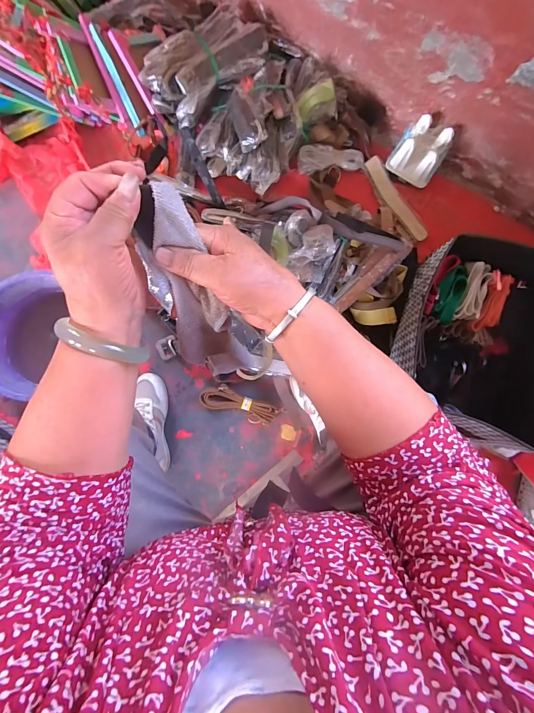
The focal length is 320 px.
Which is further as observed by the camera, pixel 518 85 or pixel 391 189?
pixel 391 189

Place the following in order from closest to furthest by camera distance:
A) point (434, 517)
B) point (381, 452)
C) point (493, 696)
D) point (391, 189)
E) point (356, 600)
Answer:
1. point (493, 696)
2. point (356, 600)
3. point (434, 517)
4. point (381, 452)
5. point (391, 189)

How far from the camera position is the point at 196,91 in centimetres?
68.5

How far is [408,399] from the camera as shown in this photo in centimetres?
26.4

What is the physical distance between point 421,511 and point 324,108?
850 millimetres

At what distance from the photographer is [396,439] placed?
0.26 meters

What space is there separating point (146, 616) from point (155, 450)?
502 millimetres

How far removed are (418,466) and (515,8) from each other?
75.0 cm

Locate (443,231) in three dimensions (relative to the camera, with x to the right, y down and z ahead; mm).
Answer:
(450, -319, 810)

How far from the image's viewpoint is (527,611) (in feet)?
0.51

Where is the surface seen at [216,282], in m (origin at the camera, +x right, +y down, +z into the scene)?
(-0.036, -0.054, 0.231)

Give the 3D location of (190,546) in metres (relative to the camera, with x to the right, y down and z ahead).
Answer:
(-0.070, 0.174, 0.290)

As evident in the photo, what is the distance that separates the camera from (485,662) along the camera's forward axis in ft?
0.47

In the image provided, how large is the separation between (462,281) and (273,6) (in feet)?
2.43

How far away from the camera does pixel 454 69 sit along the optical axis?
0.63 m

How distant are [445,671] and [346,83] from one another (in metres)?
1.01

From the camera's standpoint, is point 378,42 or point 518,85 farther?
point 378,42

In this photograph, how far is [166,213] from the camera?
0.23m

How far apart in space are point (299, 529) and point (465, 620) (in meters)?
0.14

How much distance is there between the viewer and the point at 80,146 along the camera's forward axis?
30.40 inches

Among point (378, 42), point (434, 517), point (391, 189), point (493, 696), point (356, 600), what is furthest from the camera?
point (391, 189)

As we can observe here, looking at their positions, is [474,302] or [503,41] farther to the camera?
[474,302]

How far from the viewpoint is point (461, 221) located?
79.4 cm
